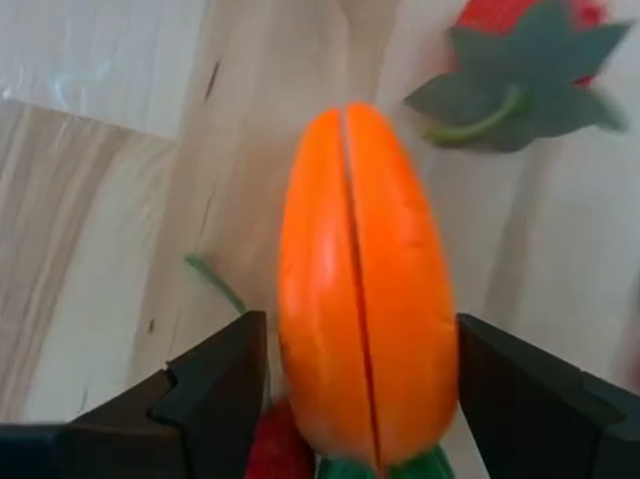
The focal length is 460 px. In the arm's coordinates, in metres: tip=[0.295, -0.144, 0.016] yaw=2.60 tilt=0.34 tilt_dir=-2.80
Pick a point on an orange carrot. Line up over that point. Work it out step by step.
Orange carrot: at (363, 276)
Spot straight below the gripper: (360, 332)
Error right in the picture ≈ -0.008 m
Error up in the picture ≈ 0.016 m
Picture right, in the arm's axes = (cos(yaw), sin(yaw)) = (cos(2.60), sin(2.60)) = (-0.857, 0.516)
Picture up, in the arm's axes = (-sin(yaw), cos(yaw)) = (-0.516, -0.857)
Move = error right × picture right + error up × picture up = -0.008 × (-0.857, 0.516) + 0.016 × (-0.516, -0.857) = (-0.001, -0.018) m
Goal = tip + move = (0.295, -0.144) + (-0.001, -0.018) = (0.294, -0.162) m
Distance to move = √((-0.001)² + (-0.018)²) = 0.018 m
Lined up already (within 0.02 m)? 0.018 < 0.02, so yes
